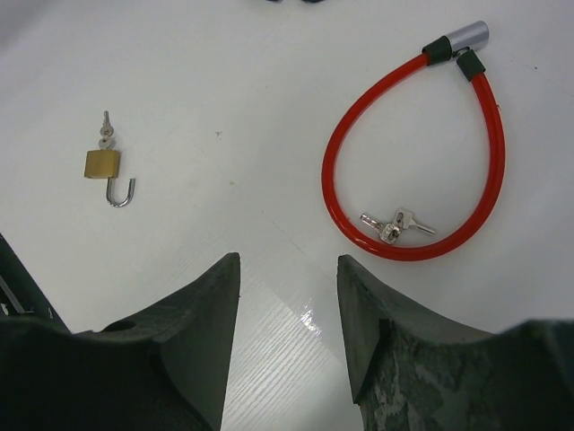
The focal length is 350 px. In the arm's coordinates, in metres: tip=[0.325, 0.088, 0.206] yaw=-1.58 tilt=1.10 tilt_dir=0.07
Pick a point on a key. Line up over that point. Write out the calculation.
Key: pixel (405, 220)
Spot straight below the gripper: (323, 282)
Gap right in the picture ≈ 0.079 m
Gap up in the picture ≈ 0.058 m
Picture right, in the arm's axes = (cos(yaw), sin(yaw)) = (cos(-1.58), sin(-1.58)) = (-0.009, -1.000)
Picture up, in the arm's axes = (-sin(yaw), cos(yaw)) = (1.000, -0.009)
Move = gap right × picture right + gap up × picture up = 0.079 × (-0.009, -1.000) + 0.058 × (1.000, -0.009) = (0.057, -0.080) m
Target = tip + move = (0.325, 0.088) + (0.057, -0.080) = (0.382, 0.008) m
Distance to move = √(0.057² + (-0.080)²) = 0.098 m
Lined up to begin with (within 0.02 m)? 0.098 ≥ 0.02, so no
